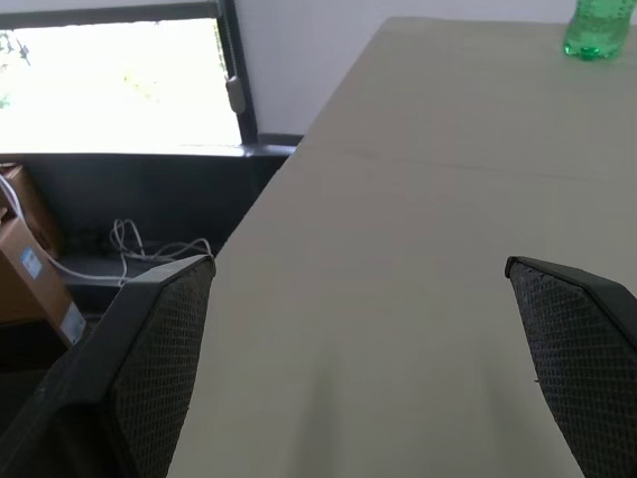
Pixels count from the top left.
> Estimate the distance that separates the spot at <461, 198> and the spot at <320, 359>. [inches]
From the spot at <461, 198> to the spot at <320, 359> it is 6.4 inches.
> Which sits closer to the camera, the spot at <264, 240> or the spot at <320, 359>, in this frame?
Looking at the spot at <264, 240> and the spot at <320, 359>, the camera sits closer to the spot at <320, 359>.
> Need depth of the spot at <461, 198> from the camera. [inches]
The camera is separated from the spot at <461, 198> by 12.1 inches.
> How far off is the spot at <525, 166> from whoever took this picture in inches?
The estimated depth of the spot at <525, 166> from the camera is 13.1 inches.
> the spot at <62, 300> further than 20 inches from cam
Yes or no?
yes
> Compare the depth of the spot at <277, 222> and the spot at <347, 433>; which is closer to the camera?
Looking at the spot at <277, 222> and the spot at <347, 433>, the camera sits closer to the spot at <347, 433>.
